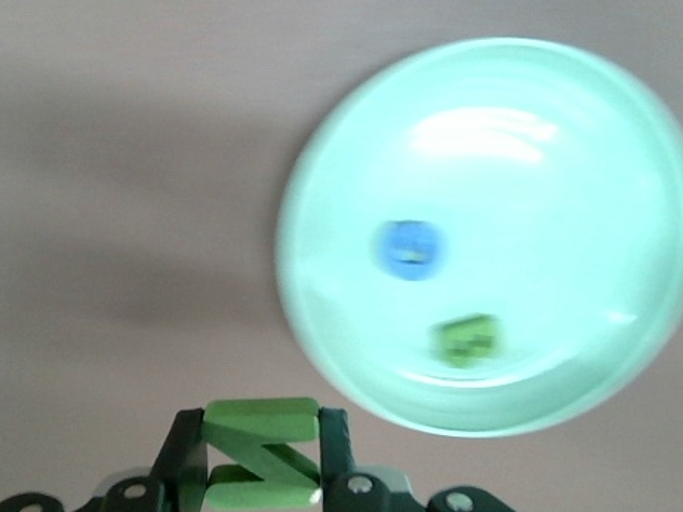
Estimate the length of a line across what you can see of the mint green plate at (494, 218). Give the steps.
Real span: about 19.7 cm
Edges: (491, 39), (491, 434)
Span in the image = 434 - 39 = 395 px
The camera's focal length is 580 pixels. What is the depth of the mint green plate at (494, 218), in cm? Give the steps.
Distance from the camera = focal length * real span / span in the image = 580 * 19.7 / 395 = 28.9 cm
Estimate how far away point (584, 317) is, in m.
0.302
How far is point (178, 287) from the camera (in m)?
0.302
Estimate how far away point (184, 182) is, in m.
0.289
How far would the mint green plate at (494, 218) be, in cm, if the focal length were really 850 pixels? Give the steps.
Distance from the camera = focal length * real span / span in the image = 850 * 19.7 / 395 = 42.4 cm
